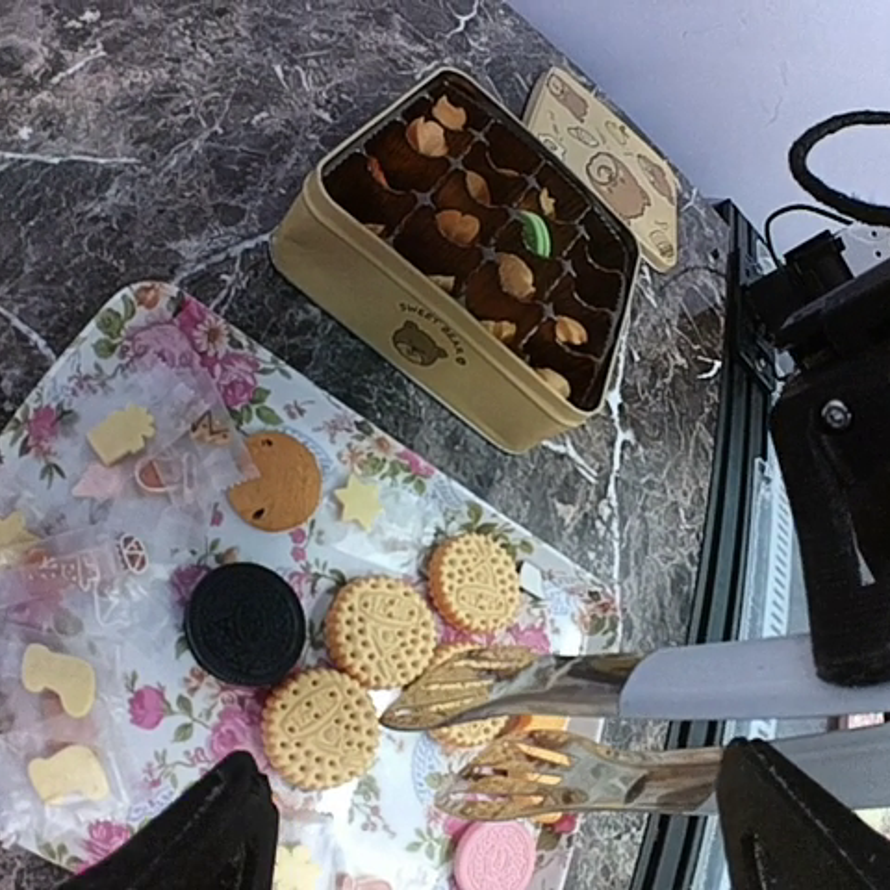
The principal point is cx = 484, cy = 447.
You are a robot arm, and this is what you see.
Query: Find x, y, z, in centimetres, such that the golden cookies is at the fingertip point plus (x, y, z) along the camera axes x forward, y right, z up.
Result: [15.5, -4.4, -2.0]
